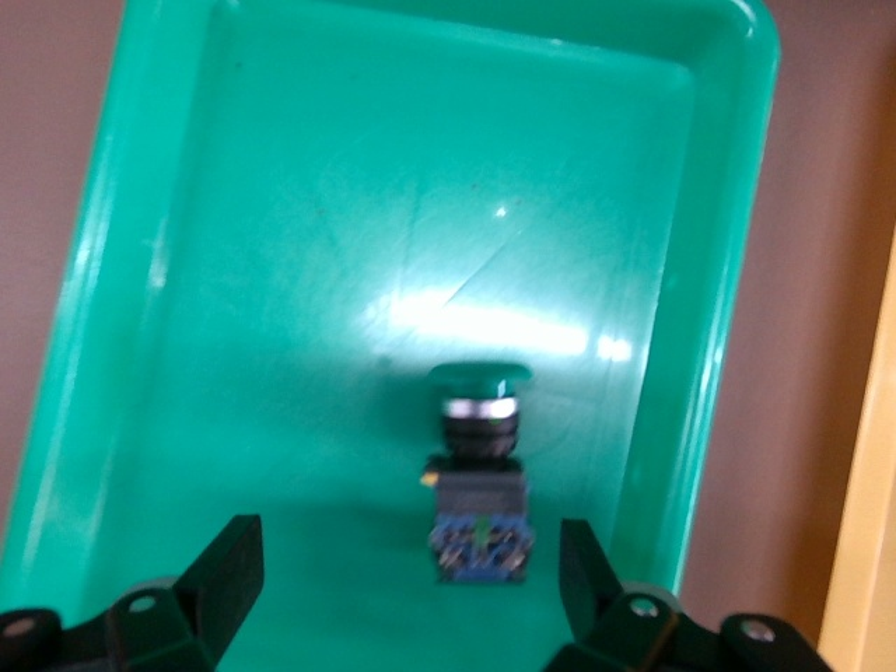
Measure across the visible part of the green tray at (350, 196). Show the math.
Actual size: about 24.8 cm
Edges: (71, 256), (718, 377)
Apparent size = sqrt((718 - 71)^2 + (377 - 256)^2) = 658 px
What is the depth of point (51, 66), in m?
0.235
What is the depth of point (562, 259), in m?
0.224
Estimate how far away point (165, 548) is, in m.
0.225
